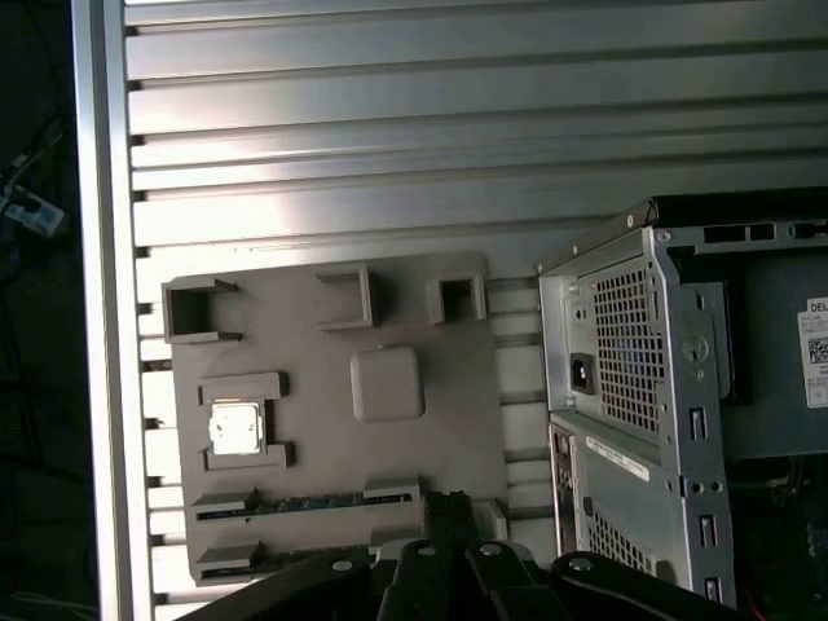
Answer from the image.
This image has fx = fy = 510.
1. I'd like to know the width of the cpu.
3.5cm
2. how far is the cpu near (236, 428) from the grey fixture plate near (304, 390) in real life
5.0cm
